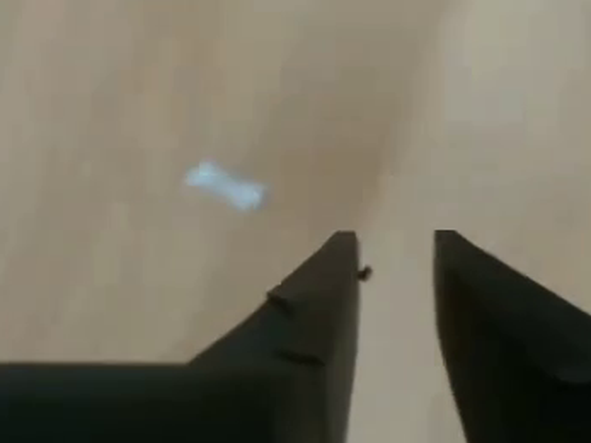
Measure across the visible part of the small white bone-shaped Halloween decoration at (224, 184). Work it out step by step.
Real size ≈ 3.0 cm
Edge pixels: (191, 167), (264, 204)
Apparent size = sqrt((264 - 191)^2 + (204 - 167)^2) = 82 px
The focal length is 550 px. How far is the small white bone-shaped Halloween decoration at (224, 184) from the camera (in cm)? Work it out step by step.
Depth = focal length * real size / apparent size = 550 * 3.0 / 82 = 20.1 cm
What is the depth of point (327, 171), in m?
0.20
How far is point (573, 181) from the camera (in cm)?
20.3
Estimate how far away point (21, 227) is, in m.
0.20
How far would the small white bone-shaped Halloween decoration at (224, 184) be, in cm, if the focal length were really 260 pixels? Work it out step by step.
Depth = focal length * real size / apparent size = 260 * 3.0 / 82 = 9.5 cm
